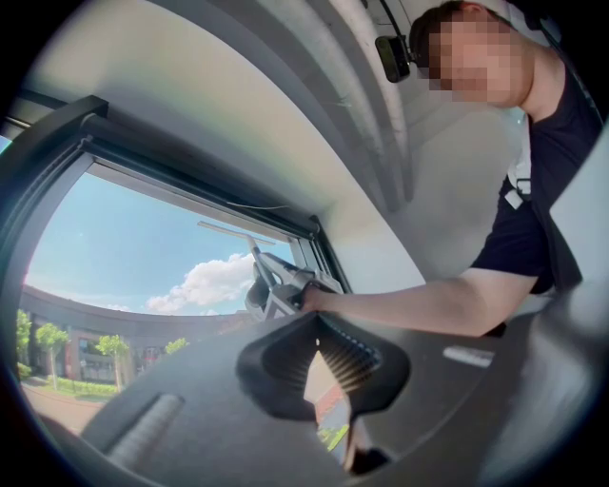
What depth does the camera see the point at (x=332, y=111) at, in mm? Close to 481 millimetres.
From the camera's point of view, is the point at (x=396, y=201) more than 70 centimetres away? Yes.
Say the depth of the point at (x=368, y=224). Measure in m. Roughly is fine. Somewhere near 0.52 metres.
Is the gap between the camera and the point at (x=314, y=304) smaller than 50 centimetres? Yes.
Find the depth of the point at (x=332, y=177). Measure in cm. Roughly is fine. Somewhere near 52 centimetres.
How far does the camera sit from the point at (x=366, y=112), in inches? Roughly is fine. The point at (x=366, y=112) sits about 20 inches away.
